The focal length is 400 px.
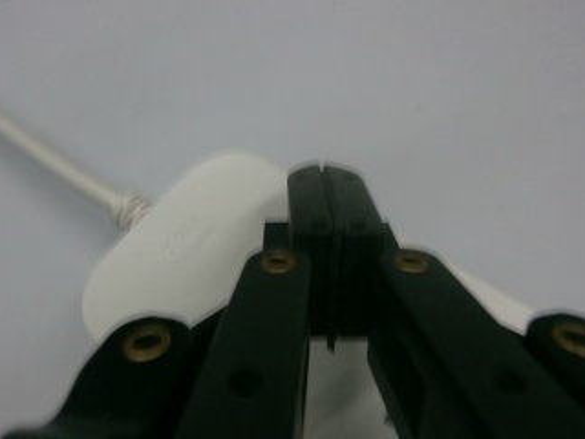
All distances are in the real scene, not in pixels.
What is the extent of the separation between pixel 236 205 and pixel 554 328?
0.081 m

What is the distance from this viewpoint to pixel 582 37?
193mm

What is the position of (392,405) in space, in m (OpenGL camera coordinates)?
(0.019, -0.034, -0.073)

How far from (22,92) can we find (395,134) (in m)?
0.175

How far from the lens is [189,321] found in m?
0.098

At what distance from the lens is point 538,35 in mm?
195

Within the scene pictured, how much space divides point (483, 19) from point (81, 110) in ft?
0.667

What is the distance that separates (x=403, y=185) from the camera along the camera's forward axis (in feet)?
0.503

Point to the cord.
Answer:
(24, 139)

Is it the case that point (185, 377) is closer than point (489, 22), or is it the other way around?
point (185, 377)

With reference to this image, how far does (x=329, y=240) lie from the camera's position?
81mm

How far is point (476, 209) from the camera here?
0.147 meters

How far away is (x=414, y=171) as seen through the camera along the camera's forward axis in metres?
0.157

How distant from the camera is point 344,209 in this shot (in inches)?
3.49

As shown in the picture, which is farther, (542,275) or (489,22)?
(489,22)

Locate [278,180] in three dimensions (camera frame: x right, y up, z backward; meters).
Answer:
(-0.004, 0.012, -0.119)

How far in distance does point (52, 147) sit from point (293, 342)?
16.1 centimetres
